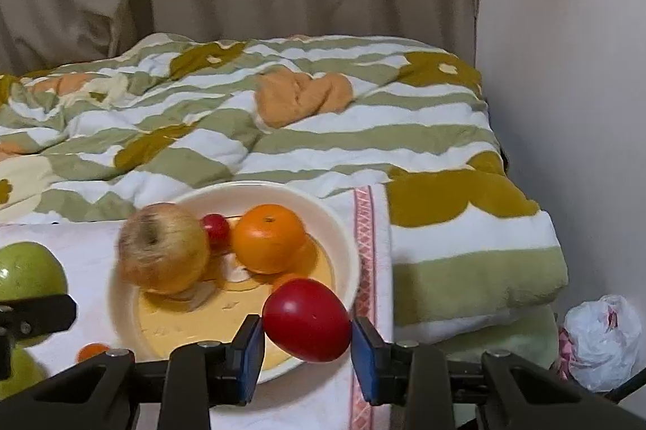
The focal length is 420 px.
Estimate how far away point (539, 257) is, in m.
0.442
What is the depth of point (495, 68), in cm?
103.2
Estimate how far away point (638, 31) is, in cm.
41.8
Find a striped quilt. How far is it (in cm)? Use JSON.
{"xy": [100, 140], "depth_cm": 86.2}
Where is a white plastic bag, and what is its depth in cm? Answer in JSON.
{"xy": [606, 328], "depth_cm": 52.5}
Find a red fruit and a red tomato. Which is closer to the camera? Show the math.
Red fruit: pixel (218, 244), depth ~ 35.2 cm
Red tomato: pixel (306, 320), depth ~ 13.5 cm
Depths: 13.5 < 35.2
Answer: red tomato
